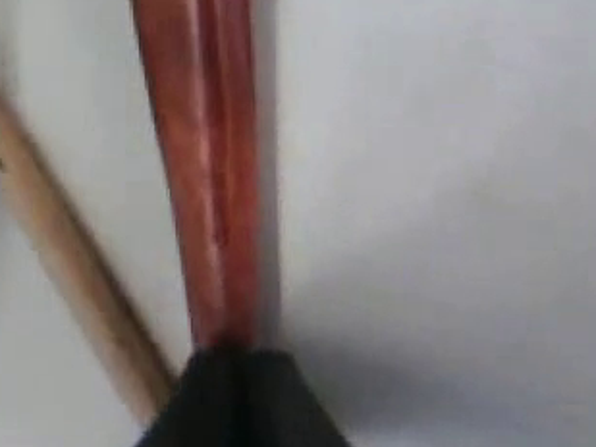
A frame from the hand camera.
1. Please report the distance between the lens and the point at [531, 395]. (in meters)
About 0.11m.
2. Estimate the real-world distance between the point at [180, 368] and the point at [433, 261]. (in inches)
I get 2in.
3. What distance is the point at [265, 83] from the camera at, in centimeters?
It's roughly 11cm from the lens.
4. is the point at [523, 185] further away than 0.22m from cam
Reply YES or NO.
NO
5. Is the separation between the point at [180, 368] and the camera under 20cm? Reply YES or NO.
YES
